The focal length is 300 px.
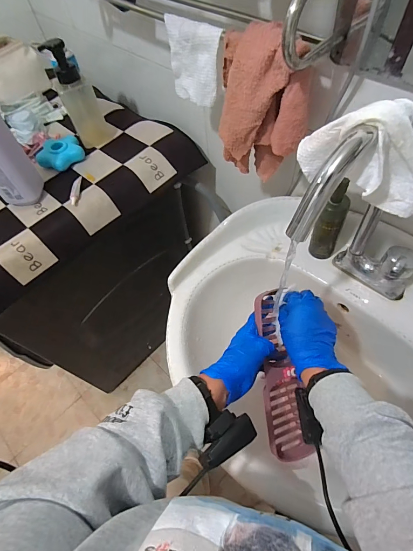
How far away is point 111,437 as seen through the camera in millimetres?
293

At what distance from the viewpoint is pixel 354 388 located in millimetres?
338

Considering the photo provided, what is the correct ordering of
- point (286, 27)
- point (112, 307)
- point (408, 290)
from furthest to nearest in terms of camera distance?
point (112, 307) > point (408, 290) > point (286, 27)

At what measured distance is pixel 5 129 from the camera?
1.754ft

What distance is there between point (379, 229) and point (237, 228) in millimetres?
256

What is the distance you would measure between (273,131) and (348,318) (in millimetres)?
358

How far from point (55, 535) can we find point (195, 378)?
0.650 ft

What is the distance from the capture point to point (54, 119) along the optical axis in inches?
30.97

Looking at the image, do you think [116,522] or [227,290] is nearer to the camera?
[116,522]

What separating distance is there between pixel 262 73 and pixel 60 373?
1324 mm

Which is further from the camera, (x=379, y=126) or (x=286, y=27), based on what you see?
(x=286, y=27)

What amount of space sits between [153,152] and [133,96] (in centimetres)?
29.6

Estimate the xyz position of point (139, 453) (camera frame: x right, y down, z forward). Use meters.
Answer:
(-0.065, 0.174, 0.296)

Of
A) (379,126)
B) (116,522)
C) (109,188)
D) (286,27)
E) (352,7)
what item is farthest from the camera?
(109,188)

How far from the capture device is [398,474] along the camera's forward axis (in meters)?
0.251

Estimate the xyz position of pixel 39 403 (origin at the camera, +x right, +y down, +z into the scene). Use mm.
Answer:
(-676, 517, 1223)

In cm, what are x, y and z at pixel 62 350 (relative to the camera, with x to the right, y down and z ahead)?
(-41.8, 21.6, 87.7)

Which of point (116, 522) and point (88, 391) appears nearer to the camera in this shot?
point (116, 522)

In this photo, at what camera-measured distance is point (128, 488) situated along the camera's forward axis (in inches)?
10.79

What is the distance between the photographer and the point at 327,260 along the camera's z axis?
1.899 ft

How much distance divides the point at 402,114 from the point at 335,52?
20.9 cm

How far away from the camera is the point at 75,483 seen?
0.790 ft

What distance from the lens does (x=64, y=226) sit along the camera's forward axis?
622 mm
